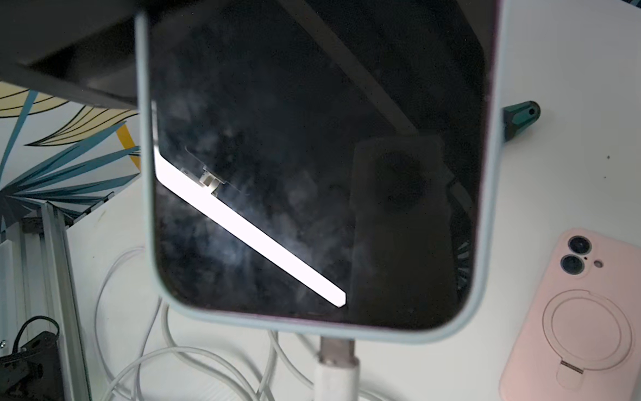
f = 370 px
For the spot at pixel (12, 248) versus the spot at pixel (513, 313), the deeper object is the spot at pixel (12, 248).
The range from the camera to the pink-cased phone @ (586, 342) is 25.8 cm.
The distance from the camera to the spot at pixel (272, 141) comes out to 7.1 cm.
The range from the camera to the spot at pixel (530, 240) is 31.7 cm.
